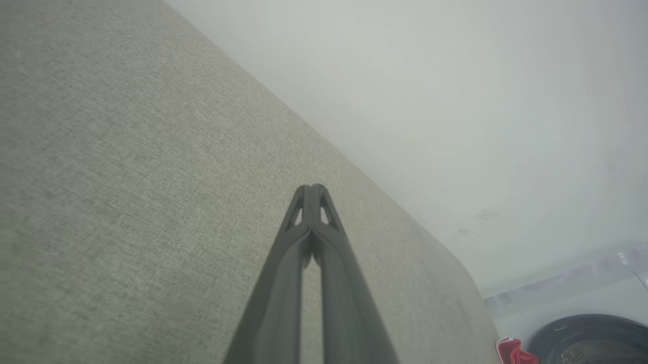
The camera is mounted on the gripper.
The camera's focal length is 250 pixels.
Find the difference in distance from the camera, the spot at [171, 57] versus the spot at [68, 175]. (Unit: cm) 12.7 cm.
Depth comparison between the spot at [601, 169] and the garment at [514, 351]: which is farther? The spot at [601, 169].
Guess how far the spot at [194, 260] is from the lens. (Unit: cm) 16.6 cm.
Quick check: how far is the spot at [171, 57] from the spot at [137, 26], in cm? 5.1 cm.
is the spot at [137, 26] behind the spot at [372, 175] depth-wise Nope.
